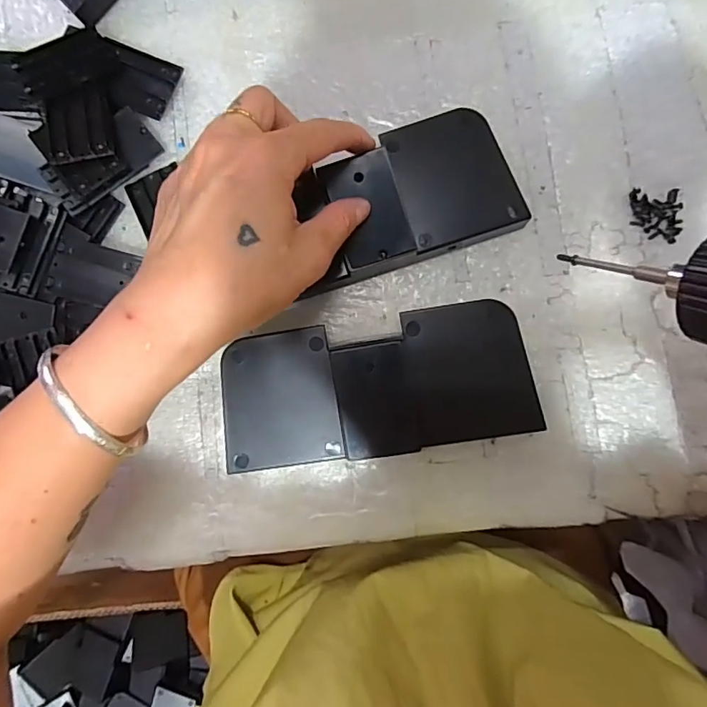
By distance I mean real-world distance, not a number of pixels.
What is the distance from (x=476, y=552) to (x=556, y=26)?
309 millimetres

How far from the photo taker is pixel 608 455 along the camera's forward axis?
29.0 cm

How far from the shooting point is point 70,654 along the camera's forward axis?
863 mm

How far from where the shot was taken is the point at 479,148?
27.1 cm

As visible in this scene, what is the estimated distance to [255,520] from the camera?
0.296 metres

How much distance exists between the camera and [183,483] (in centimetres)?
29.5

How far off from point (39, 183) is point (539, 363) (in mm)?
310

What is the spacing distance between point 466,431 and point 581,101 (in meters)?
0.199

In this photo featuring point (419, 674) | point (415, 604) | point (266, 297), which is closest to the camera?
point (266, 297)

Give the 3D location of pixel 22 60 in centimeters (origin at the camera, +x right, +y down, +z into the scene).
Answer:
(-19.7, -17.3, 26.1)

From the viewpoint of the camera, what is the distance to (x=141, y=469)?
29.4 centimetres

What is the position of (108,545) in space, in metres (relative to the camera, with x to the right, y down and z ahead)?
(-0.143, 0.109, 0.296)

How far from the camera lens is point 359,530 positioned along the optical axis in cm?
29.6

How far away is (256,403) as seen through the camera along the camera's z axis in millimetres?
275

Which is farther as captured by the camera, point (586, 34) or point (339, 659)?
point (586, 34)

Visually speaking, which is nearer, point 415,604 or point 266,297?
point 266,297

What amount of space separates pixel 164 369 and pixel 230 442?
0.102 metres

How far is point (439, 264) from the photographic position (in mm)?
291

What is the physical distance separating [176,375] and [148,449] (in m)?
0.126

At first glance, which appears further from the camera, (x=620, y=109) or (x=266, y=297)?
(x=620, y=109)

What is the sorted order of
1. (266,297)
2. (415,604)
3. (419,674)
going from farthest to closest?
(415,604) > (419,674) > (266,297)

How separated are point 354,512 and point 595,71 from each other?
0.287 m

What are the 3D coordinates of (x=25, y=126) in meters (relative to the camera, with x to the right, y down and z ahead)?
(-0.197, -0.136, 0.269)
